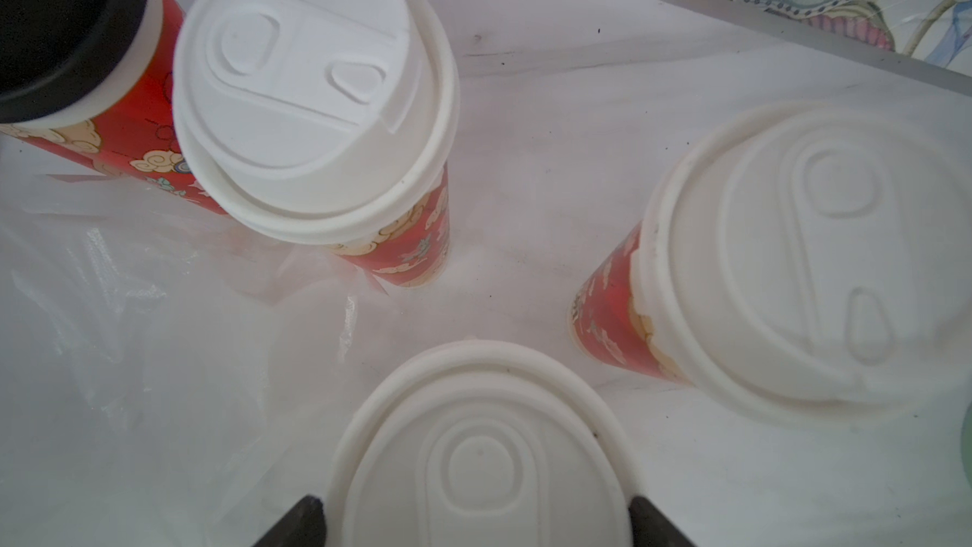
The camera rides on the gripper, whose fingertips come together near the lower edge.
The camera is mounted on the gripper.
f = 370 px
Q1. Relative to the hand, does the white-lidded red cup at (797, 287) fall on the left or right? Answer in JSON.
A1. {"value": "right"}

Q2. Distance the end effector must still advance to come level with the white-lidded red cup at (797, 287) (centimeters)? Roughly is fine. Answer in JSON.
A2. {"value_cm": 2}

